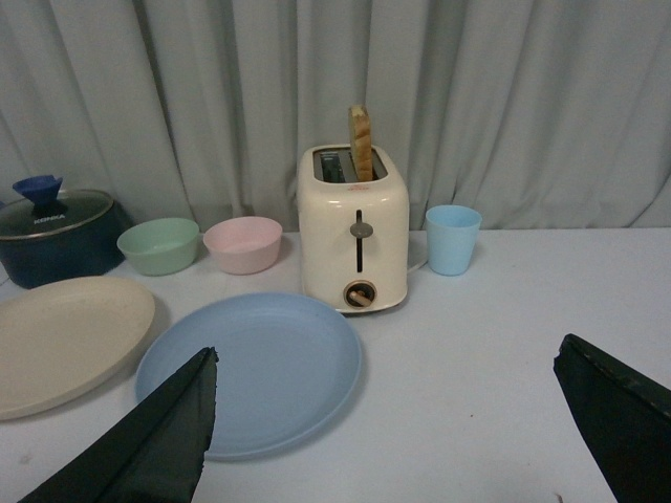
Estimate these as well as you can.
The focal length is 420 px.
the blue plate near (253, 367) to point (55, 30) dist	51.9 centimeters.
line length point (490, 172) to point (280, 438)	50.3 centimeters.
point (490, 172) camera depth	65.5 centimeters.
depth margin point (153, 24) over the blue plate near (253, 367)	10.0 centimeters.
